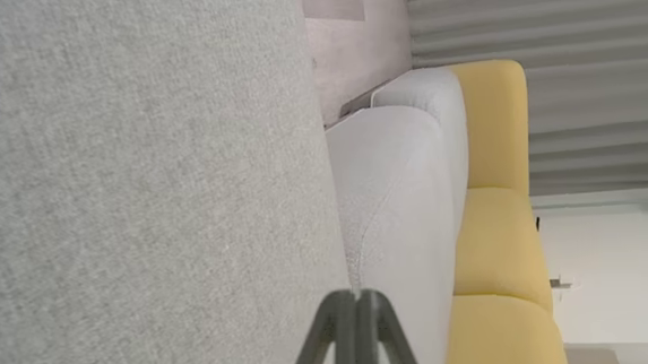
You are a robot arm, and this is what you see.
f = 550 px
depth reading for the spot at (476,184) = 2.8 meters
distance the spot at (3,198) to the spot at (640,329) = 2.2 meters
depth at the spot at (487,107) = 2.8 meters
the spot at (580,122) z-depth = 3.5 meters
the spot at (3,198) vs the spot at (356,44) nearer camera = the spot at (3,198)
